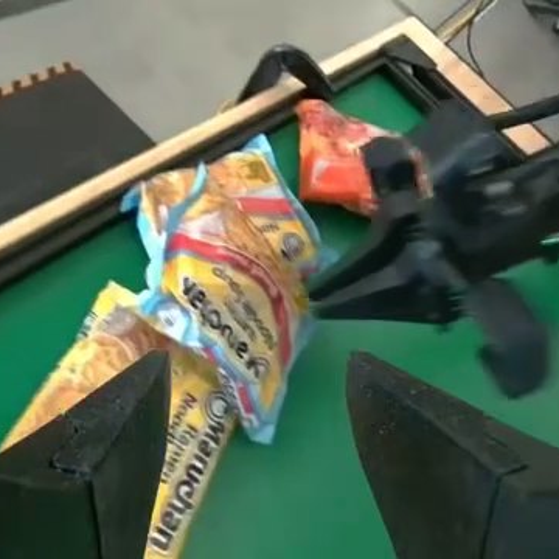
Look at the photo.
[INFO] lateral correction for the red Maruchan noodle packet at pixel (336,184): right
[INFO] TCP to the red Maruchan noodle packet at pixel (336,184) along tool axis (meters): 0.342
